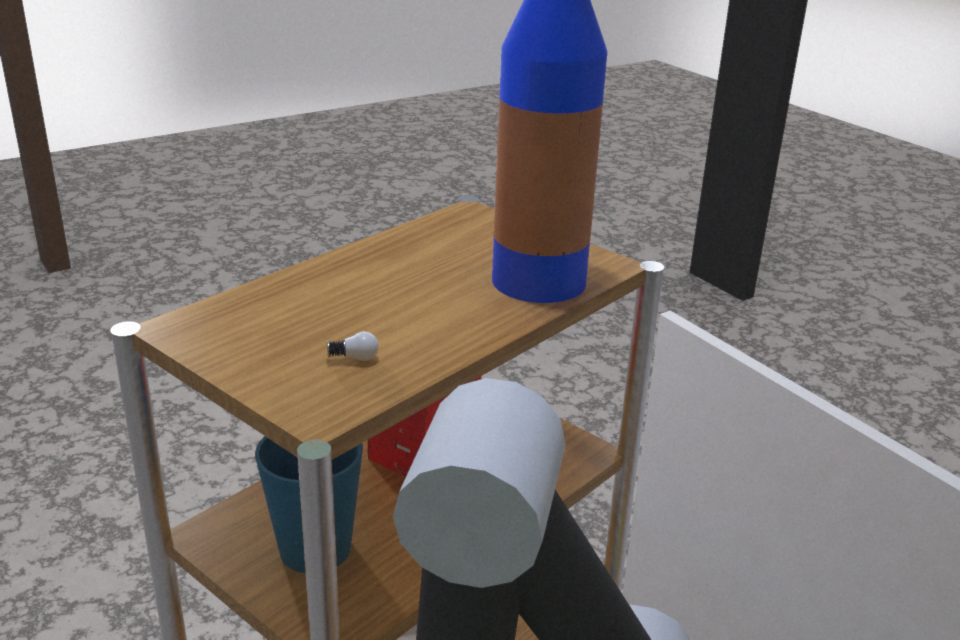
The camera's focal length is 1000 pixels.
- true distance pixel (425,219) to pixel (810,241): 3.6 m
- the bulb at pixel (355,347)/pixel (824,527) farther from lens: pixel (824,527)
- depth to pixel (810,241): 4.2 m
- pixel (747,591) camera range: 1.4 m
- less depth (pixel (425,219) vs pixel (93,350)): pixel (425,219)
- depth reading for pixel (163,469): 2.7 m
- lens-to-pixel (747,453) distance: 1.3 m
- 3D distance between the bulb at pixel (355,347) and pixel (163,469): 2.2 m
